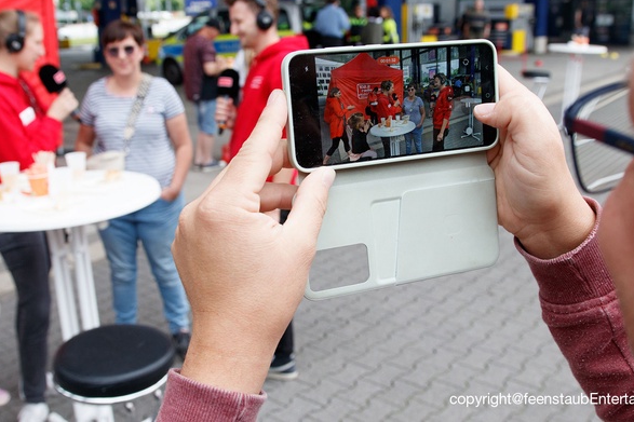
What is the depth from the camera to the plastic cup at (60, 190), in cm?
304.1
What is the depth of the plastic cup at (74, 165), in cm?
336.9
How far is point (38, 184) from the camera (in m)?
3.070
